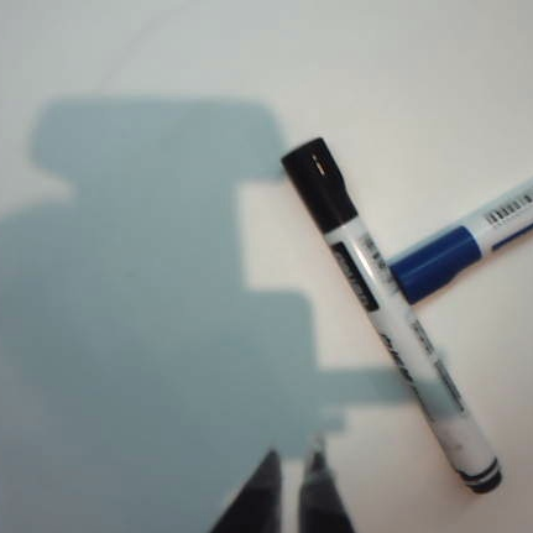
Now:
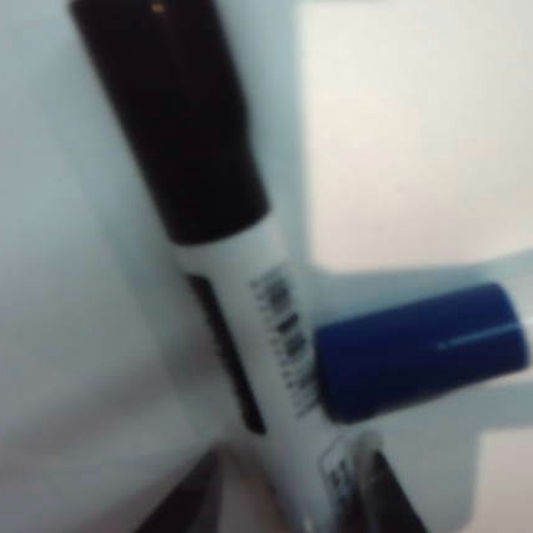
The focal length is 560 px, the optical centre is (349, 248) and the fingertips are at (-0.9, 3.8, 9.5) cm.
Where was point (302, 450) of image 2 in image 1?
[396, 313]
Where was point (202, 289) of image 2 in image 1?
[340, 249]
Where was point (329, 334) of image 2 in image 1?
[394, 267]
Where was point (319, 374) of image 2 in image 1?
[395, 278]
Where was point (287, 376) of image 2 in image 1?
[381, 277]
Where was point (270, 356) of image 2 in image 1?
[372, 270]
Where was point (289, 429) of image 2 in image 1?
[388, 302]
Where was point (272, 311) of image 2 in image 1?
[369, 250]
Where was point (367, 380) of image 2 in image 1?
[416, 275]
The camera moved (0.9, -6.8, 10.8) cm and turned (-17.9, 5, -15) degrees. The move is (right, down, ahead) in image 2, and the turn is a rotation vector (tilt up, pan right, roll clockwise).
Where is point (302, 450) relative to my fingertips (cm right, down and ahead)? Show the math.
Match in image 1: (396, 313)
Lens distortion: small
Corrected for the turn = (396, 313) rotated by (17.9, -5, 15) degrees = (352, 142)
Shift in y = 142 − 450 = -308 px
Pixels from centre = 142 − 248 = -106 px
Depth = (focal length × move down − pixels from centre × move ahead) ÷ shift = (560 × (-6.8) − (-106) × 10.8) ÷ (-308) = (-3808 − (-1144.8)) ÷ (-308) = -2663.2 ÷ (-308) = 8.6 cm
Right of the camera = (x − centre x) × depth ÷ focal length = (302 − 349) × 8.6 ÷ 560 = -0.7 cm
Down from the camera = (y − centre y) × depth ÷ focal length = (450 − 248) × 8.6 ÷ 560 = 3.1 cm
From the fingertips = (right, down, depth) − fingertips = (-0.7, 3.1, 8.6) − (-0.9, 3.8, 9.5) = (0.2, -0.7, -0.9) cm
Is that point where the fingertips would close? yes
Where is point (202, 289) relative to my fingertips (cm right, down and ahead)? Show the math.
Match in image 1: (340, 249)
Lens distortion: small
Corrected for the turn = (340, 249) rotated by (17.9, -5, 15) degrees = (313, 61)
Shift in y = 61 − 289 = -228 px
Pixels from centre = 61 − 248 = -187 px
Depth = (focal length × move down − pixels from centre × move ahead) ÷ shift = (560 × (-6.8) − (-187) × 10.8) ÷ (-228) = (-3808 − (-2019.6)) ÷ (-228) = -1788.4 ÷ (-228) = 7.8 cm
Right of the camera = (x − centre x) × depth ÷ focal length = (202 − 349) × 7.8 ÷ 560 = -2.0 cm
Down from the camera = (y − centre y) × depth ÷ focal length = (289 − 248) × 7.8 ÷ 560 = 0.6 cm
From the fingertips = (right, down, depth) − fingertips = (-2.0, 0.6, 7.8) − (-0.9, 3.8, 9.5) = (-1.1, -3.2, -1.7) cm
Is that point where the fingertips would close? no
